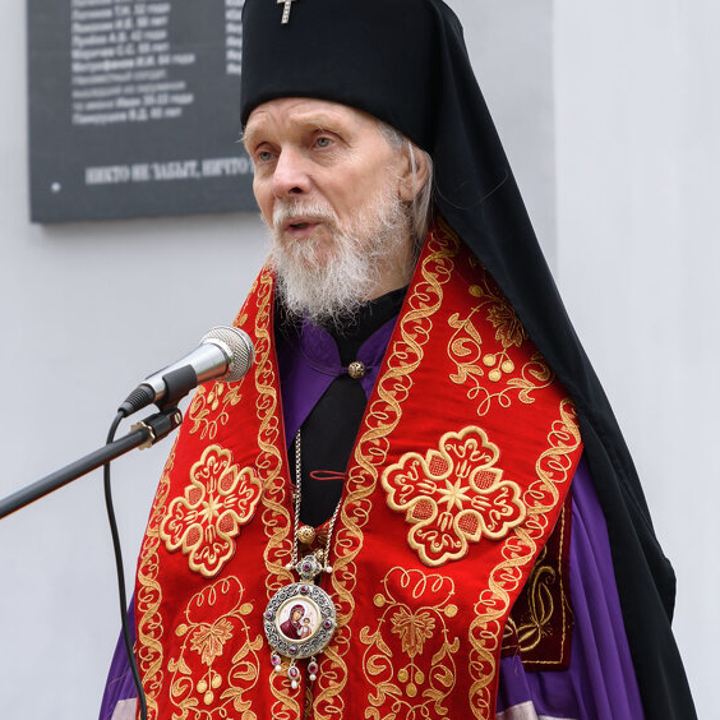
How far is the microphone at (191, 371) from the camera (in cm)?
209.2
